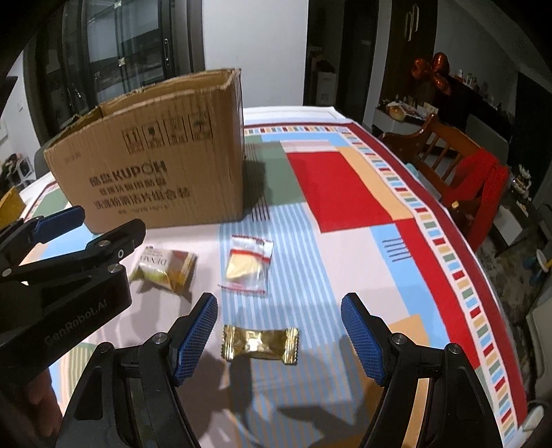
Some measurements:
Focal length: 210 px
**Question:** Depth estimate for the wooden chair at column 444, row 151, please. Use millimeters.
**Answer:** 503 millimeters.

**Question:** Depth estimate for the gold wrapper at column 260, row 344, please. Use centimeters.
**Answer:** The depth is 14.8 centimeters.

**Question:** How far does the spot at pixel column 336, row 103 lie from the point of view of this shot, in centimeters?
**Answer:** Roughly 288.7 centimeters from the viewpoint.

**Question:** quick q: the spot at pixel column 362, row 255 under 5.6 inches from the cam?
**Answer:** No.

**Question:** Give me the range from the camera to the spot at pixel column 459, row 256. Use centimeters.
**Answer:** The spot at pixel column 459, row 256 sits about 20.8 centimeters away.

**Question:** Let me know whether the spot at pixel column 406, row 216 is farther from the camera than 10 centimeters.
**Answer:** Yes.

